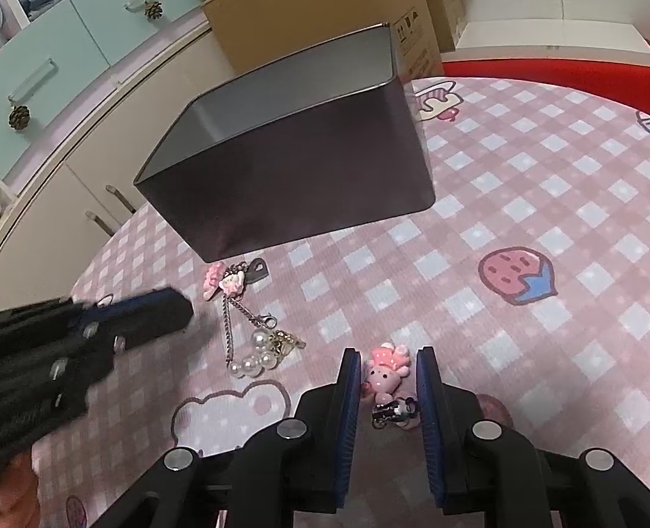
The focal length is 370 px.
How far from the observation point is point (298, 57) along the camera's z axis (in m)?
0.202

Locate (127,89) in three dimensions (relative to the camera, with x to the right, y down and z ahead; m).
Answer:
(-0.458, -0.380, 0.683)

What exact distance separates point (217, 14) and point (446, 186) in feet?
2.884

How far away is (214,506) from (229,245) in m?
0.148

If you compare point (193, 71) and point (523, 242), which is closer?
point (523, 242)

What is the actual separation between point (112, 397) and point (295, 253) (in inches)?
5.70

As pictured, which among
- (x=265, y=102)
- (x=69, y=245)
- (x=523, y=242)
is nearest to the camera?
(x=523, y=242)

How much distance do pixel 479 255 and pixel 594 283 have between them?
0.164 ft

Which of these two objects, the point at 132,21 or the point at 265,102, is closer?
the point at 265,102

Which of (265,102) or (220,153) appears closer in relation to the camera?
(220,153)

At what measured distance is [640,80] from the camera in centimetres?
67.8

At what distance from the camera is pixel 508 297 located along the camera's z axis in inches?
5.05

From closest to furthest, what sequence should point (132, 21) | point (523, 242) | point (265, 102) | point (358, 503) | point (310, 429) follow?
point (310, 429) → point (358, 503) → point (523, 242) → point (265, 102) → point (132, 21)

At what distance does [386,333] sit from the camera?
14.3 centimetres

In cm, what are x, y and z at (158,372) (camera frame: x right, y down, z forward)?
(-9.4, 5.8, 18.5)

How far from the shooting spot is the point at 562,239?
0.429 feet

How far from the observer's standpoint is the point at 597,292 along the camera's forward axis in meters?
0.111

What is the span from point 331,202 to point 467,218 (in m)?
0.064

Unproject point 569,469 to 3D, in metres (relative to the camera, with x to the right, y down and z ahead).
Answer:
(0.052, 0.047, 0.060)

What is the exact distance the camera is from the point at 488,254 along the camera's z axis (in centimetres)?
14.3

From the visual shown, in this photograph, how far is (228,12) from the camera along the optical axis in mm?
730

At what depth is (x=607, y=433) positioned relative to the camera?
0.272ft

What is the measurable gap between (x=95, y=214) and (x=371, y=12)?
691 millimetres
